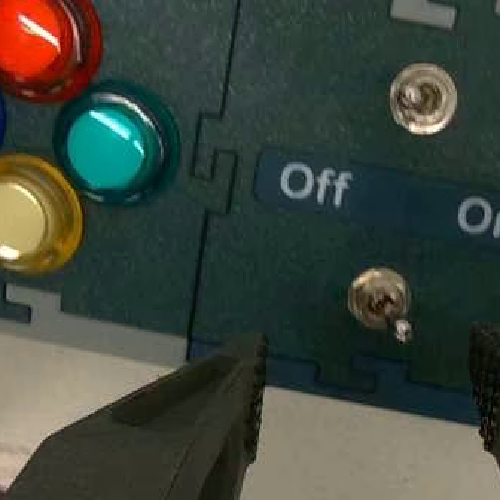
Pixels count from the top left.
Input: How wide does the bottom switch measure? (Unit: m) Return JSON.
Output: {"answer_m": 0.017}
Input: How much distance separates the camera from the bottom switch? (Unit: m) Return JSON.
Output: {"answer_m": 0.168}
